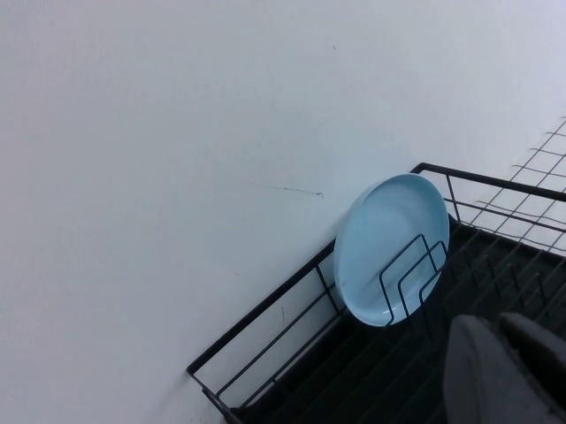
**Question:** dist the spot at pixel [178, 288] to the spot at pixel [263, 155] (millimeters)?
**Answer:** ~158 millimeters

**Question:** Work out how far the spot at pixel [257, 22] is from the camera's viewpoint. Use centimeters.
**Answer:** ~51.2 centimeters

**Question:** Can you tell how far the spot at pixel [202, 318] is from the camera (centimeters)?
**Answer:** ~54.5 centimeters

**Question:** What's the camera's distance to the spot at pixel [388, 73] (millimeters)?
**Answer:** ~636 millimeters

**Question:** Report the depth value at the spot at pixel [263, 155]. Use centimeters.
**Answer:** ~55.1 centimeters

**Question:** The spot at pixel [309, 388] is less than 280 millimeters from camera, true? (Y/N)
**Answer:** N

